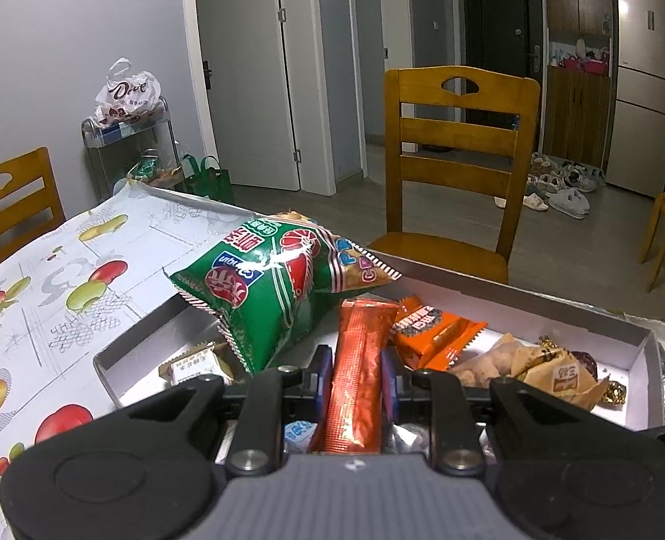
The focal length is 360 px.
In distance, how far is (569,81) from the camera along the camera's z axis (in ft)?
7.939

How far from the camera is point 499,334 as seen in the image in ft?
0.710

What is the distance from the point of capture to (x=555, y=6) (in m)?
2.166

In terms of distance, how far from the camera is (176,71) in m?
1.370

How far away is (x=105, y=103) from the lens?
101.3 cm

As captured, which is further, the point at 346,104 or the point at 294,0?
the point at 346,104

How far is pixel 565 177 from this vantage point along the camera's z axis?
2353 millimetres

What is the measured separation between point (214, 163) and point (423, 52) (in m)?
2.603

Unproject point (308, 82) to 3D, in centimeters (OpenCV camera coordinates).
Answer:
(-16.9, -123.2, 215.4)

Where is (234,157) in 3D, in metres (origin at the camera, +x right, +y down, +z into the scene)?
(-0.809, -0.918, 2.791)

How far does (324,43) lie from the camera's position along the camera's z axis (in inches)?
79.19

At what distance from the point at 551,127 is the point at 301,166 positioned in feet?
7.778

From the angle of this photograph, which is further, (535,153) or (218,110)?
(535,153)

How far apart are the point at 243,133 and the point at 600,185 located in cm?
303.1

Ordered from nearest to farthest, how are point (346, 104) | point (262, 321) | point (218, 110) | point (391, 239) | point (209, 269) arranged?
point (262, 321), point (209, 269), point (391, 239), point (346, 104), point (218, 110)

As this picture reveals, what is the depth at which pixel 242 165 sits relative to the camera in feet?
9.161

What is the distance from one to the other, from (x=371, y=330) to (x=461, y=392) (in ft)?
0.262

